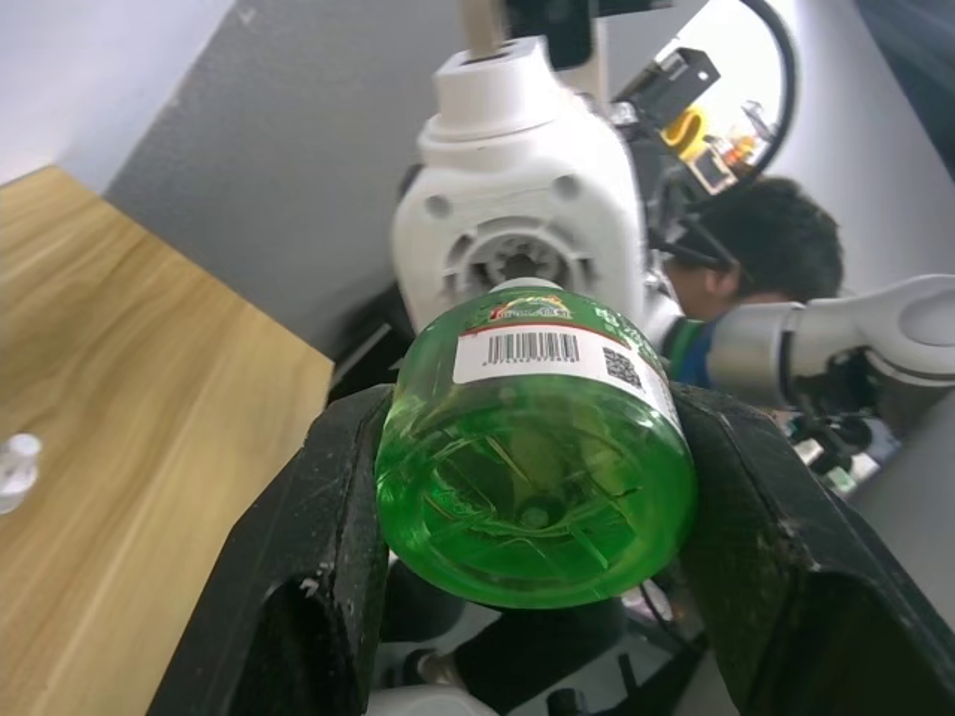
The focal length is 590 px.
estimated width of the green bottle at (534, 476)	3.9 centimeters
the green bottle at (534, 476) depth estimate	7.5 centimeters
